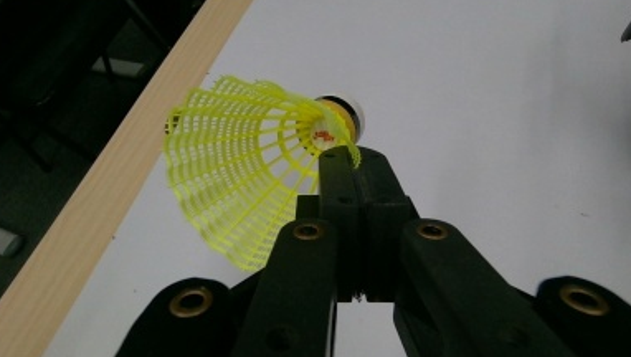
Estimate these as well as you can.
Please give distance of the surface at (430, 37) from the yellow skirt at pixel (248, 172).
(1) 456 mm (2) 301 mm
2
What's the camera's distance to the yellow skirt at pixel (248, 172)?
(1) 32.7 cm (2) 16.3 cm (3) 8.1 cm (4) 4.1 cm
2
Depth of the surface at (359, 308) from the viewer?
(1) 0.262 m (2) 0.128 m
1
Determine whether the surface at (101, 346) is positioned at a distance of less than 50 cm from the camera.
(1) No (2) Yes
2
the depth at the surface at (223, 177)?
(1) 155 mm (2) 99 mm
1
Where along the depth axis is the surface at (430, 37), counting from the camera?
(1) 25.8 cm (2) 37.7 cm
2
